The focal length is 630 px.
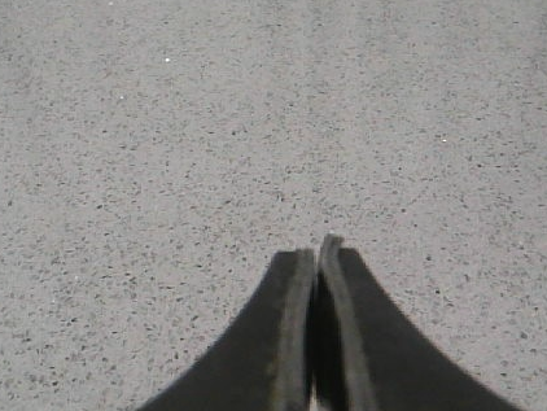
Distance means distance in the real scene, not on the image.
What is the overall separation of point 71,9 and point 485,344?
1.297 feet

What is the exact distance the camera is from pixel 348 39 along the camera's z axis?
0.446m

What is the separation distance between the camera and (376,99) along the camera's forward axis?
0.396 meters

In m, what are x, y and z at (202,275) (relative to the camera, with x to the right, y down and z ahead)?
(-0.033, 0.033, 0.308)

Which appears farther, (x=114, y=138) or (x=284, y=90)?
(x=284, y=90)

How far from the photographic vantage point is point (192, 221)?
33.2cm

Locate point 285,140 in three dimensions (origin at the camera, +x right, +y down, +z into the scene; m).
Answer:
(0.007, -0.038, 0.373)

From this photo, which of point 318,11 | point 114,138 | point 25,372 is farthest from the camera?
point 318,11

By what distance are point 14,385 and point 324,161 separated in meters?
0.184

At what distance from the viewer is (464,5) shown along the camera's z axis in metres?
0.472

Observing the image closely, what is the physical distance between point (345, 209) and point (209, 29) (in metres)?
0.208

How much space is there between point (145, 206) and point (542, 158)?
21.9 centimetres

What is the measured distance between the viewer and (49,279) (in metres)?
0.313

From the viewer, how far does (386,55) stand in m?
0.430

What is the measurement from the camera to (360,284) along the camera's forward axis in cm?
10.1

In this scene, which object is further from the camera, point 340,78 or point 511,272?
point 340,78

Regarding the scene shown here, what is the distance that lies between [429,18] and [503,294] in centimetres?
24.9

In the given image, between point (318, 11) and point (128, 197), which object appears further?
point (318, 11)

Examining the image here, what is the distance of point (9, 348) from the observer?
28.8cm

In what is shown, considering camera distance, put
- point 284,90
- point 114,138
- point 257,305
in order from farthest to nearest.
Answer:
point 284,90
point 114,138
point 257,305

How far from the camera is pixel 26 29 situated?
0.480 m

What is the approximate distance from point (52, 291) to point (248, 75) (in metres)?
0.189

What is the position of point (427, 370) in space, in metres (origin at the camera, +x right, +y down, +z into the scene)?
(0.018, 0.019, 0.076)
